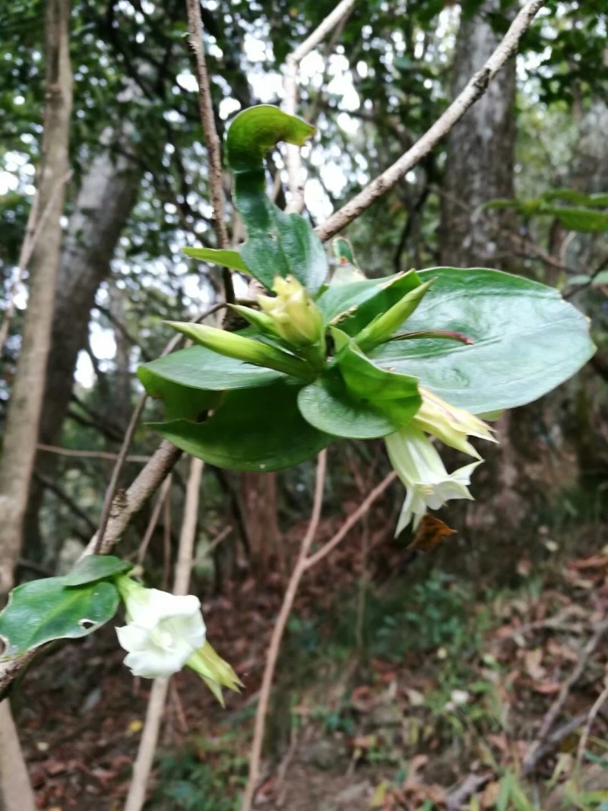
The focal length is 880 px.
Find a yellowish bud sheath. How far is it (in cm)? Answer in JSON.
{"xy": [244, 349], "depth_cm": 28.6}
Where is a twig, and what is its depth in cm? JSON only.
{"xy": [126, 443], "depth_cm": 30.5}
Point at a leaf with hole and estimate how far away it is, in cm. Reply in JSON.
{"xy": [250, 432], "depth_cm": 31.0}
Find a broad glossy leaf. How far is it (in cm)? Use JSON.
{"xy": [499, 337], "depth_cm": 31.1}
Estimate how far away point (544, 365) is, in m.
0.296
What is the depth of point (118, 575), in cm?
29.4
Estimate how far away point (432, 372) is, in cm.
30.2
